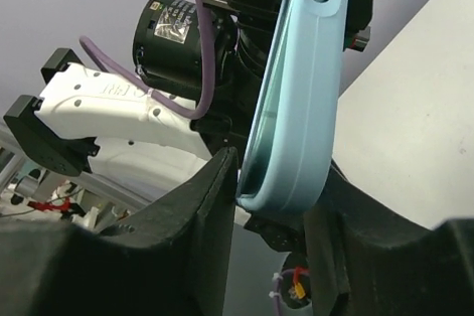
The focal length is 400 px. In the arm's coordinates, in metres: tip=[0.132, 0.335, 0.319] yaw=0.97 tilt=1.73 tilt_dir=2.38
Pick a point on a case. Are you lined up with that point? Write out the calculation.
Case: pixel (305, 69)
Going straight down, the gripper lands: below the picture
Gap right in the picture ≈ 0.049 m
Gap up in the picture ≈ -0.037 m, ignoring height (the point only appears above the landing spot because of the viewpoint)
Picture right, in the arm's axes = (cos(yaw), sin(yaw)) = (cos(0.97), sin(0.97)) = (0.565, 0.825)
Picture up, in the arm's axes = (-sin(yaw), cos(yaw)) = (-0.825, 0.565)
Move = gap right × picture right + gap up × picture up = 0.049 × (0.565, 0.825) + (-0.037) × (-0.825, 0.565) = (0.058, 0.020) m
New position = tip + move = (0.132, 0.335) + (0.058, 0.020) = (0.190, 0.355) m
Length of the move = √(0.058² + 0.020²) = 0.061 m
Lined up (within 0.02 m)? 0.061 ≥ 0.02, so no
